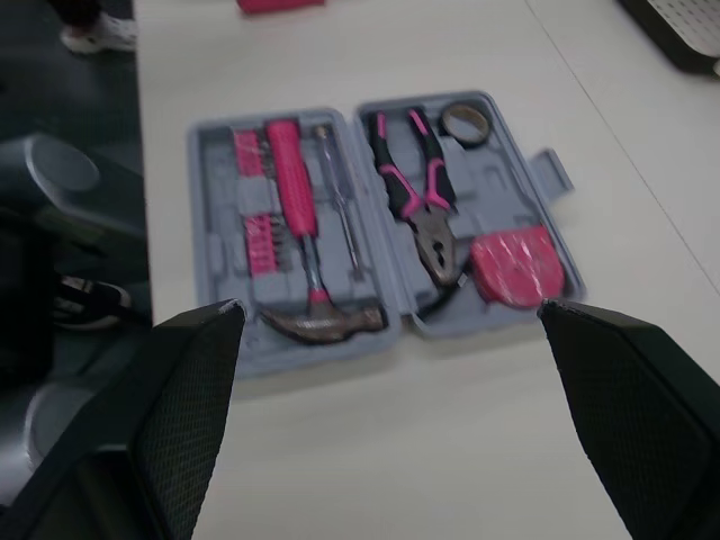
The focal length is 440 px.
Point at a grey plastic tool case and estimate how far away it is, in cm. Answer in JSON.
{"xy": [506, 191], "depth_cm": 33.2}
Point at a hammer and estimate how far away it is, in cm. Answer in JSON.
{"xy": [323, 325], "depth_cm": 27.1}
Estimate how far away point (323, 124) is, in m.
0.344
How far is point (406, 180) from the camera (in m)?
0.335
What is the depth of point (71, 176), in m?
0.404
